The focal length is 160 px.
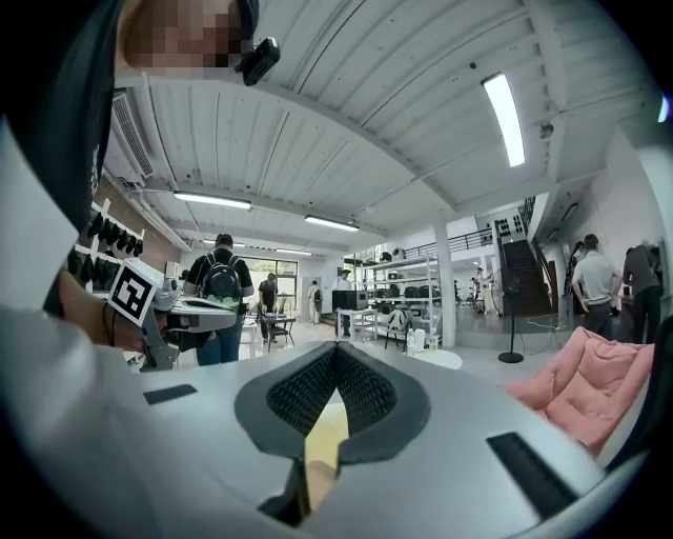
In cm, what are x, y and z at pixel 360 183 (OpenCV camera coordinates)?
(37.1, -130.7, 241.3)

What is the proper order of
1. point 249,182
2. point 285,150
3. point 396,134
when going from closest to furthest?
1. point 396,134
2. point 285,150
3. point 249,182

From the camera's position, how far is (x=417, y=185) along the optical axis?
232.2 centimetres

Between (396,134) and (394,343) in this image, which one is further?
(394,343)

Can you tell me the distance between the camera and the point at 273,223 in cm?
391.9

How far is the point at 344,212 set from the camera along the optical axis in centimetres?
340.4

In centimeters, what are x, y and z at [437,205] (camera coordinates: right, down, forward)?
(207.8, -120.1, 285.8)

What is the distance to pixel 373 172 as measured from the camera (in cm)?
212.8

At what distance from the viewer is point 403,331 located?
2.631 metres

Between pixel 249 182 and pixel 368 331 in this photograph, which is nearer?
pixel 249 182

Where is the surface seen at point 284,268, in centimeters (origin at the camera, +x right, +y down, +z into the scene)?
(-176.7, 16.8, 514.8)

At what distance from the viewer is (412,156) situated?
174.8cm

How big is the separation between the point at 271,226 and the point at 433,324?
14.668 ft

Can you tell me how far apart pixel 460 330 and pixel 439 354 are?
2.584m

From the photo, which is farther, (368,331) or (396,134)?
(368,331)

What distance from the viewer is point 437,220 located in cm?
306.3

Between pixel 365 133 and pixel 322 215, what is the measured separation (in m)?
2.075

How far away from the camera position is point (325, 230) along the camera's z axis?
14.154ft

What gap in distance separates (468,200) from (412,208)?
1163mm

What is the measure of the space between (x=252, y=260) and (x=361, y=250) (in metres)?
3.552

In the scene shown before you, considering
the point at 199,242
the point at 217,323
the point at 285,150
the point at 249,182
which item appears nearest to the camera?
the point at 217,323

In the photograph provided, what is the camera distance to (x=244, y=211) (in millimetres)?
3199

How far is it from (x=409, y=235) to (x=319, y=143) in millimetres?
3019
